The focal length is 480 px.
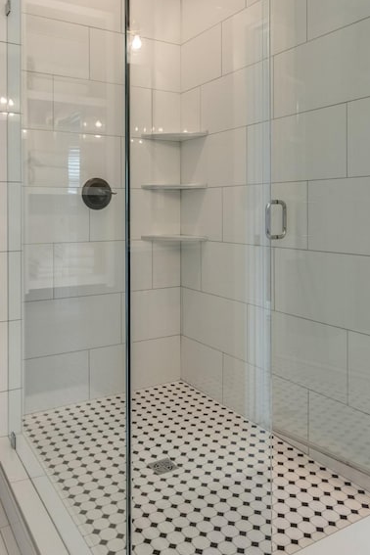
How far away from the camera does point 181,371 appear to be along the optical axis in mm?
1336

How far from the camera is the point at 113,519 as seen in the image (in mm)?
1030

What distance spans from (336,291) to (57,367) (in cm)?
100

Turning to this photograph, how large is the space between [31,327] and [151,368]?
0.60 m

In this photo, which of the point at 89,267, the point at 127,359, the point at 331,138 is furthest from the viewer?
the point at 331,138

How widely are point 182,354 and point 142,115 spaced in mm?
656

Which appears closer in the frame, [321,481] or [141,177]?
[141,177]

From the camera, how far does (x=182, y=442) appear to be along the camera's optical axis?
1.37 meters

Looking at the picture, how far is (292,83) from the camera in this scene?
70.1 inches

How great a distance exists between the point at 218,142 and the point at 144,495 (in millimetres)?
890

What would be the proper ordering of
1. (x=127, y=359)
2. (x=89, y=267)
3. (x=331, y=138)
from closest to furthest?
(x=127, y=359) → (x=89, y=267) → (x=331, y=138)

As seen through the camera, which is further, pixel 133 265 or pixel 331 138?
pixel 331 138

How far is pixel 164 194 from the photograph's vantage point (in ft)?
3.88

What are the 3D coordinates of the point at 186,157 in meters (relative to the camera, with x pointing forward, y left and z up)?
(1.19, 0.00, 0.31)

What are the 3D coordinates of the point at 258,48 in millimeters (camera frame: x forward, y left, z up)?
(1152, -188, 581)

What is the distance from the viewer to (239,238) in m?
1.24

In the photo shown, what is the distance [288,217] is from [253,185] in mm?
715

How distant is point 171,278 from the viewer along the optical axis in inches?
48.1

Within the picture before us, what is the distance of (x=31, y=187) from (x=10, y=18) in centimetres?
67

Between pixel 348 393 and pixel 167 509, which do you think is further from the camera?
pixel 348 393

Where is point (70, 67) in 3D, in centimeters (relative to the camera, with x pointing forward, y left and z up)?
(115, 29, 54)

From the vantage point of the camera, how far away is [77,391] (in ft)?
4.04

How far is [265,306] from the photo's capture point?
1.24 metres
